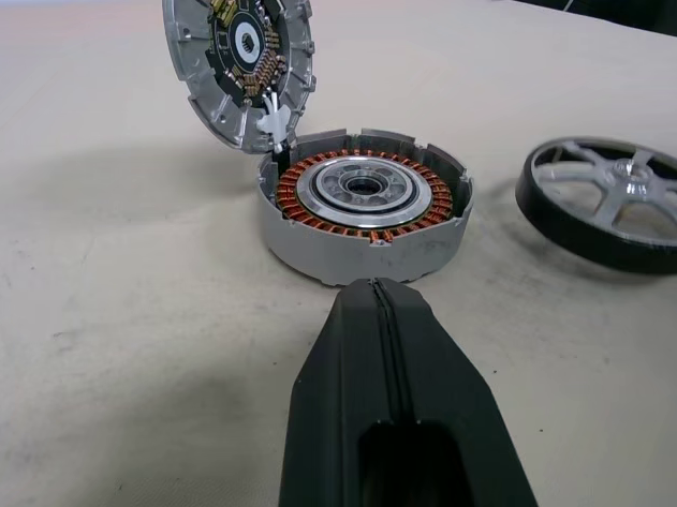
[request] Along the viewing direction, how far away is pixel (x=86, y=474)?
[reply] Roughly 109 mm.
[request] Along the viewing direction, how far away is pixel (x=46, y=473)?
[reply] Roughly 109 mm.
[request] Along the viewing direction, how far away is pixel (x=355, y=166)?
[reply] Roughly 196 mm.
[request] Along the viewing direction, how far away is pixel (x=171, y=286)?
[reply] Roughly 162 mm.
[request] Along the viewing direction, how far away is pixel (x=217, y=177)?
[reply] Roughly 225 mm.
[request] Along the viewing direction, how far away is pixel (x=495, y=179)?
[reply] Roughly 237 mm.
